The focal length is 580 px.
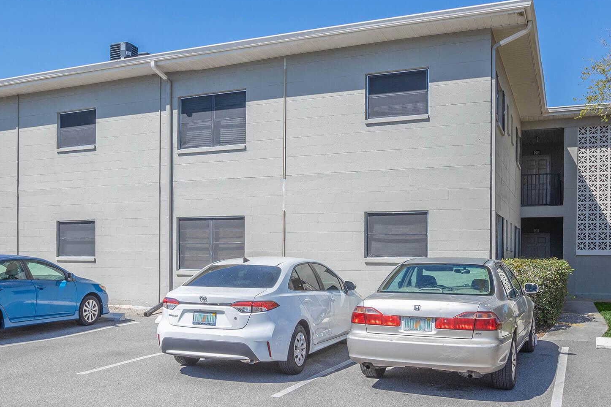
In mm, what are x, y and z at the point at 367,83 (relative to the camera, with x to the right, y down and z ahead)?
(1385, -2624, 12713)

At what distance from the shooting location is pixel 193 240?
14.5 meters

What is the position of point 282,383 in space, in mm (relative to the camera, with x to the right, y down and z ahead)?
(-273, 2189, 6921)

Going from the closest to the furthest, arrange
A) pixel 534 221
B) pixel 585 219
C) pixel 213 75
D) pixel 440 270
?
pixel 440 270 → pixel 213 75 → pixel 585 219 → pixel 534 221

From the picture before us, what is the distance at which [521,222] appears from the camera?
21.0 metres

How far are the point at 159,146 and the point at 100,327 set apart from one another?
511cm

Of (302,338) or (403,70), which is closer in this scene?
(302,338)

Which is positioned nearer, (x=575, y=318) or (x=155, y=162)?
(x=575, y=318)

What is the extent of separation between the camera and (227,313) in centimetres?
693

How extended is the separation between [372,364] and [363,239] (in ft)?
20.1

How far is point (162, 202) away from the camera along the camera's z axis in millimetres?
14689

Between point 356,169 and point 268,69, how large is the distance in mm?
3348

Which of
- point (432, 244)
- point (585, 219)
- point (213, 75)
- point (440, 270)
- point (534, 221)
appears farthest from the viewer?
point (534, 221)

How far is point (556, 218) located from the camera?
21229 mm

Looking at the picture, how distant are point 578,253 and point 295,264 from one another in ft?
44.2

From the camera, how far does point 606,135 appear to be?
1816 centimetres

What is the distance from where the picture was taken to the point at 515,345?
6639 mm

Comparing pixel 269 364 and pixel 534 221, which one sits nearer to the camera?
pixel 269 364

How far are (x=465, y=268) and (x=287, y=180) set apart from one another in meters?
6.92

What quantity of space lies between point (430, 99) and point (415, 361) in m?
7.28

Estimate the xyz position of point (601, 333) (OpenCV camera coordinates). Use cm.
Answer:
(549, 241, 1031)

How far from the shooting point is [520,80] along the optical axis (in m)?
14.8

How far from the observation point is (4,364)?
8084 mm
